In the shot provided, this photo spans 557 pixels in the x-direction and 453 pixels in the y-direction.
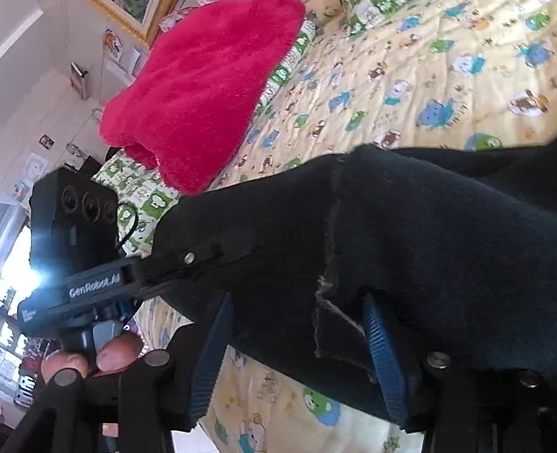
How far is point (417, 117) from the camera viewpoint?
231mm

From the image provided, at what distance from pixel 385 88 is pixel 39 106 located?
3274 millimetres

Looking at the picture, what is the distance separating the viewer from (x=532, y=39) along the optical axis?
168 millimetres

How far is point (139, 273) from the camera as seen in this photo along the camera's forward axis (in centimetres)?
16.6

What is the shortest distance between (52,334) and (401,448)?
0.695ft

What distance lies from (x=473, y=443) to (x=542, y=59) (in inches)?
9.95

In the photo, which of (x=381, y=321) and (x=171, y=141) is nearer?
(x=381, y=321)

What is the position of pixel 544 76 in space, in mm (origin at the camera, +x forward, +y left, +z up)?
(149, -183, 103)

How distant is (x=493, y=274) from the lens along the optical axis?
83 millimetres

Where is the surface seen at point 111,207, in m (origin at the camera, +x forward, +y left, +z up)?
(0.247, 0.141, 0.015)

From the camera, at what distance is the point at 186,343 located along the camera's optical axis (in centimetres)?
8.9

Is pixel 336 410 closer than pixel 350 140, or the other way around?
pixel 336 410

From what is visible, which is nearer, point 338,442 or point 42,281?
point 338,442

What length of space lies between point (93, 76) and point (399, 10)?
103.90 inches

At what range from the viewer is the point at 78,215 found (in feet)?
0.664

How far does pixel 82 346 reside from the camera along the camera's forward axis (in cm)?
18.0

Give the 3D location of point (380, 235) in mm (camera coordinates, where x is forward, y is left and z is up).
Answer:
(116, -38, -3)

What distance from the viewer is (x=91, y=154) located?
2668 mm

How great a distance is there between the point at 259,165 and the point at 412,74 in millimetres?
229

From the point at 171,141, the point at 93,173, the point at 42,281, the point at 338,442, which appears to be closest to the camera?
the point at 338,442

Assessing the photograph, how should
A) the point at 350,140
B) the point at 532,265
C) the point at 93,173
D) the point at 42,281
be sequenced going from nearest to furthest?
the point at 532,265 → the point at 42,281 → the point at 350,140 → the point at 93,173

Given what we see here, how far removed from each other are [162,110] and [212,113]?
0.086 metres

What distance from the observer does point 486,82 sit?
0.614 ft
